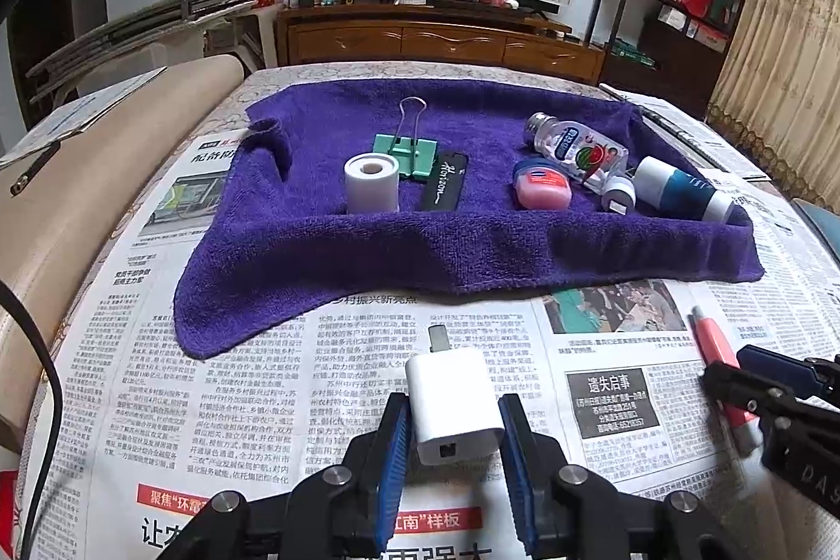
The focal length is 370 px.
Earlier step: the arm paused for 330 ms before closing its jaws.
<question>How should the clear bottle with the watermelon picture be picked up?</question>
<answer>Gently, without squeezing it hard</answer>
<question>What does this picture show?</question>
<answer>A black gripper is around a white plug adapter above a newspaper-covered surface, with a purple towel holding several small items behind it.</answer>
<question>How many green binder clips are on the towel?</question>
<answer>There is one green binder clip.</answer>
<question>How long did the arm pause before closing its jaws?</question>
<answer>It paused for 330 ms.</answer>
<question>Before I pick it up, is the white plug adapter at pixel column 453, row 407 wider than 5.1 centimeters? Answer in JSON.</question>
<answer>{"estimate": false}</answer>
